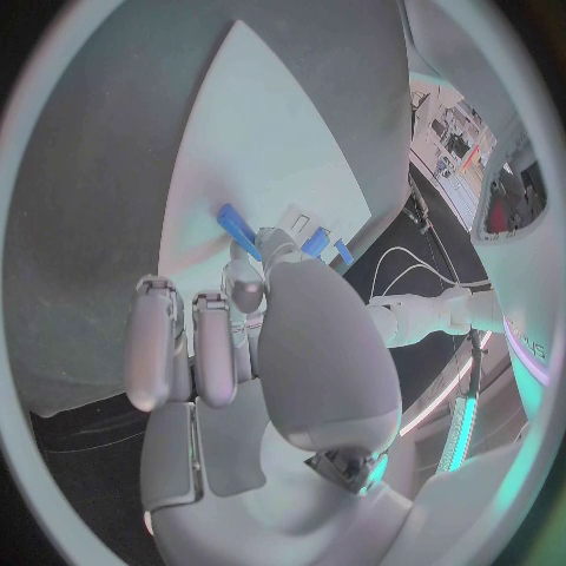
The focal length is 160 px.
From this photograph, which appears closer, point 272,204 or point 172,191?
point 172,191

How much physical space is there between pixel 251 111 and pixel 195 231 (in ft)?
0.26

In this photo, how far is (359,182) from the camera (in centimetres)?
19.2

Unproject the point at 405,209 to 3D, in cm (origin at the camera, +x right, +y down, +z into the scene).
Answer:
(59.3, -27.1, 56.6)

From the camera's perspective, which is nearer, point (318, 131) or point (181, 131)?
point (181, 131)

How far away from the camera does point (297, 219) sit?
0.17 m

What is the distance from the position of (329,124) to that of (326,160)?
3.2 cm

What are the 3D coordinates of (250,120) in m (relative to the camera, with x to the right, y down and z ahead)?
(-0.016, -0.077, 0.075)

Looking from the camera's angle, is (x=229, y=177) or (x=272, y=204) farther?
(x=272, y=204)

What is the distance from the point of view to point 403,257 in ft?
1.91

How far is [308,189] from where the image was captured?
0.486ft

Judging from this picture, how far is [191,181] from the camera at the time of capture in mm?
81

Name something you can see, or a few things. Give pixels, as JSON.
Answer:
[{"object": "small blue peg", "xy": [234, 223]}]

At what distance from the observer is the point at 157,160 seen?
6.2cm

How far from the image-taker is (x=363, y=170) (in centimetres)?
17.8

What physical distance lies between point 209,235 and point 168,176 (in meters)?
0.05

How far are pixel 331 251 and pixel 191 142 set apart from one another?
0.30 meters

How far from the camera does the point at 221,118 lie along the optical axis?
0.214 feet
